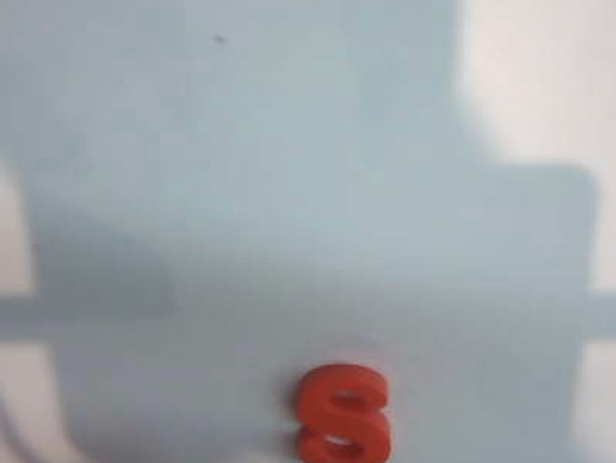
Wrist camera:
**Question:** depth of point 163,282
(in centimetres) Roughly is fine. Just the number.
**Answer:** 14

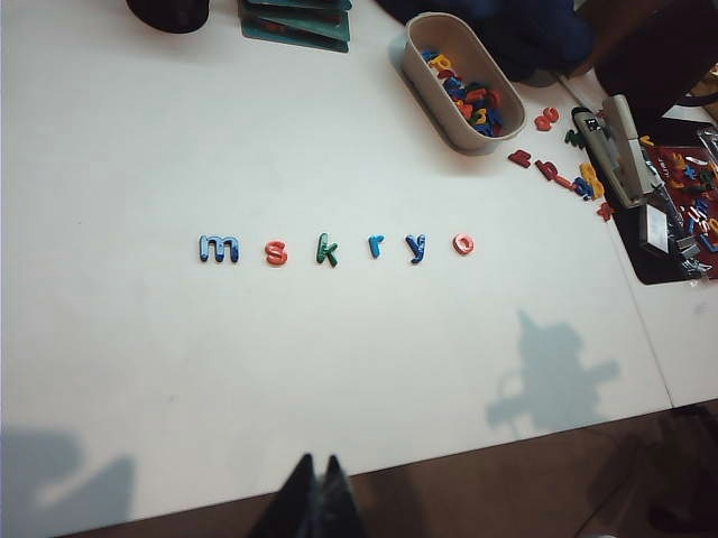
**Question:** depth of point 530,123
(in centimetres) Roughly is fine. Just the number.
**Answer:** 73

